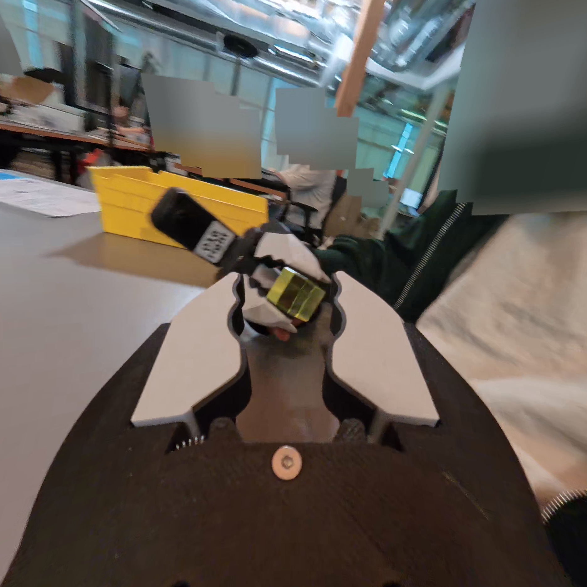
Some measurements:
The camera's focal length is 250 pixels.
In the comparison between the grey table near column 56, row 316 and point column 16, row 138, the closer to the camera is the grey table near column 56, row 316.
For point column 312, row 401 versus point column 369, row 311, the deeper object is point column 312, row 401.
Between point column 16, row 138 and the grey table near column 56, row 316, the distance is 98.8 inches.
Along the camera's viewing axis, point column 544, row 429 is 7.5 inches out.
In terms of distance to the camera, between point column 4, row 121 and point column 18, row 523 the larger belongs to point column 4, row 121.
